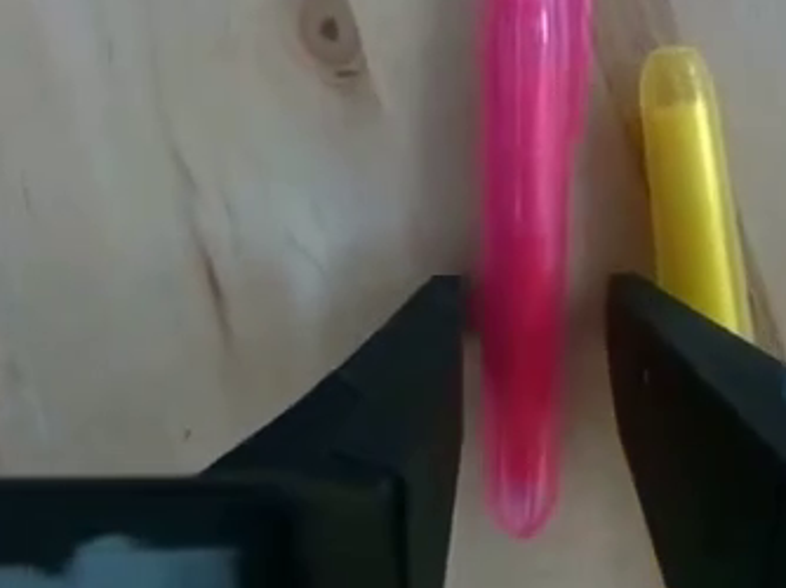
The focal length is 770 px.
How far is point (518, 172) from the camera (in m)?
0.096
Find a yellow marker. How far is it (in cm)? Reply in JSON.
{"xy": [697, 236], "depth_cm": 9.6}
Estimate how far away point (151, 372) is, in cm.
10.4
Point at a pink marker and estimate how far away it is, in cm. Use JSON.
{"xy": [535, 27], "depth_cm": 9.7}
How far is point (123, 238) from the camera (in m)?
0.104
